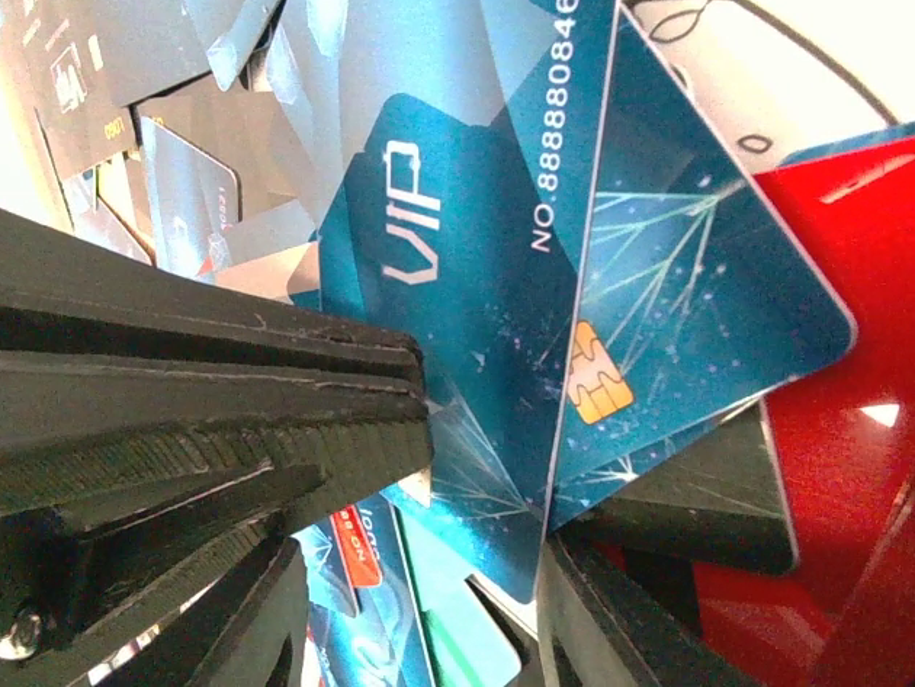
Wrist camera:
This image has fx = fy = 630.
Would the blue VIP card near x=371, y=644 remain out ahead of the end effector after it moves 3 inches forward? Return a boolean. False
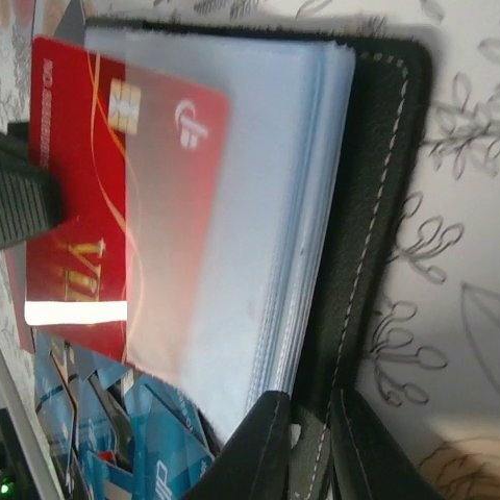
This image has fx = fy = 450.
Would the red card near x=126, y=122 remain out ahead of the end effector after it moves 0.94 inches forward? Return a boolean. True
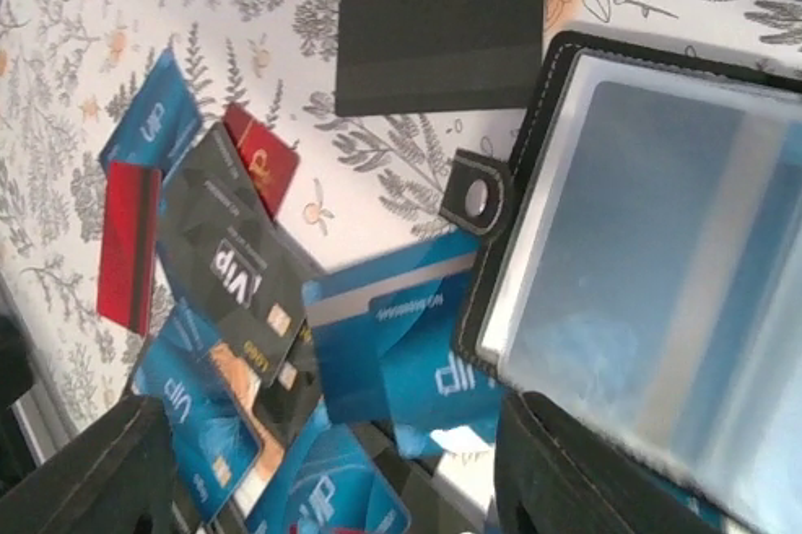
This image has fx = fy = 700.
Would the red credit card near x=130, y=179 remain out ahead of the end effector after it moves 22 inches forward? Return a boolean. False
